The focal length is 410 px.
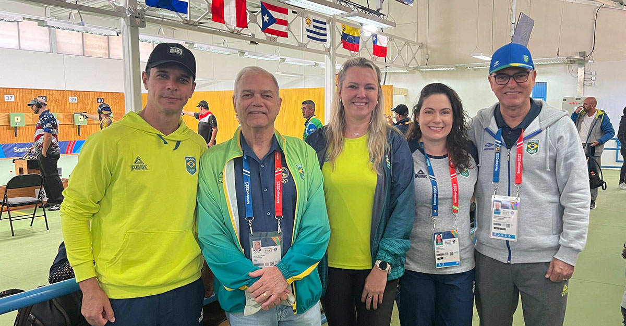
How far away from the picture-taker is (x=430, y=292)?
191 centimetres

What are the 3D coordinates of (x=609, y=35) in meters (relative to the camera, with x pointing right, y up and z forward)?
(8.61, 3.73, 11.98)

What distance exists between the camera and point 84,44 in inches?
542

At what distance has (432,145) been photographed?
1987 millimetres

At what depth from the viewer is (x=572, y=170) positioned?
1.77m

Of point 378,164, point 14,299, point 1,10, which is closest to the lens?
point 14,299

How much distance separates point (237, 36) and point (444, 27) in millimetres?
10049

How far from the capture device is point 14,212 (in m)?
7.42

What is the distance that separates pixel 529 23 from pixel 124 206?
3349mm

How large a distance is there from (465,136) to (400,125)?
13.6 feet

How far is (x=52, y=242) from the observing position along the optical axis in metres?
5.57

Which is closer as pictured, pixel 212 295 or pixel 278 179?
pixel 278 179

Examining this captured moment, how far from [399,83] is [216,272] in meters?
14.9

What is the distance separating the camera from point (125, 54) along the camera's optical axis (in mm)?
5020

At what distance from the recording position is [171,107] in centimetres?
163

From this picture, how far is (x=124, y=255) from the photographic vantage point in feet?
4.95

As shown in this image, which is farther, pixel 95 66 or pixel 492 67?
pixel 95 66

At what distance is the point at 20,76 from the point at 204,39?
7098 mm

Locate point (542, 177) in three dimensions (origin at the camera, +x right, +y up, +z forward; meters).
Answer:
(1.02, -0.06, 1.83)

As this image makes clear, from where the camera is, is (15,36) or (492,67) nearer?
(492,67)

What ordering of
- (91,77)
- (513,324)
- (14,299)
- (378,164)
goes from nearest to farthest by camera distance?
(14,299) → (378,164) → (513,324) → (91,77)

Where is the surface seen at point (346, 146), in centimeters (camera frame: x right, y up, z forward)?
(15, 7, 188)

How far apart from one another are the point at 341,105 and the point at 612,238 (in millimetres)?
4983
